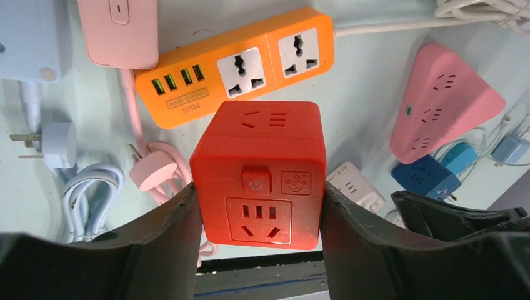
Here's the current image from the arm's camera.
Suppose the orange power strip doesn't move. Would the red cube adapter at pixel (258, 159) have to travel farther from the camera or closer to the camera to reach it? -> farther
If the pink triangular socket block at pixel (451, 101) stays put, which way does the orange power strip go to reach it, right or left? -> right
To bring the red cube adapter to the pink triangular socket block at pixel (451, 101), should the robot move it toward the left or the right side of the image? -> right
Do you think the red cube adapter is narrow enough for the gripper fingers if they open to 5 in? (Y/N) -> Y
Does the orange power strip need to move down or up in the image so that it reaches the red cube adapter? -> down
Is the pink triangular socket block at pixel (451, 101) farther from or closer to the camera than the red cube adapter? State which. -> farther
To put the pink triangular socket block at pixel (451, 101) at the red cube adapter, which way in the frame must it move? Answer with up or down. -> down
